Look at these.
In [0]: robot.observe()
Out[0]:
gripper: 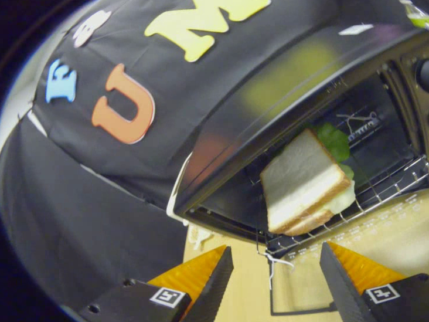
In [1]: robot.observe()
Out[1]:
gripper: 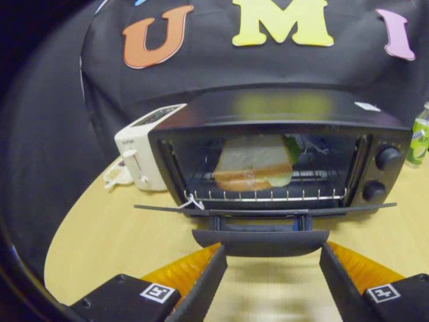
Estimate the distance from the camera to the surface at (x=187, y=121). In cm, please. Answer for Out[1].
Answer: 22.5 centimeters
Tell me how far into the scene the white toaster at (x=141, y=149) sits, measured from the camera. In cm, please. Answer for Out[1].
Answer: 35.9 centimeters
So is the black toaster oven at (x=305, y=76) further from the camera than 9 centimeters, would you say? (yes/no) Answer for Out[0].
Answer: yes
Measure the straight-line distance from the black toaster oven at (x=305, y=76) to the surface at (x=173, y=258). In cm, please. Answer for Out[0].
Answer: 100.3 centimeters
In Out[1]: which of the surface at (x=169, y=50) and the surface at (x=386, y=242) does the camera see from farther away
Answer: the surface at (x=169, y=50)
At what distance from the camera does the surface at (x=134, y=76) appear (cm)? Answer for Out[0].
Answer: 57.6 centimeters
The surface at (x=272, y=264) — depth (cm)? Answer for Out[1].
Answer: 21.0 centimeters
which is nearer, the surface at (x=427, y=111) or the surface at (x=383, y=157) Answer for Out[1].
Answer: the surface at (x=383, y=157)
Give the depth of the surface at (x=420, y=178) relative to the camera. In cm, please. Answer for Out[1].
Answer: 23.2 centimeters
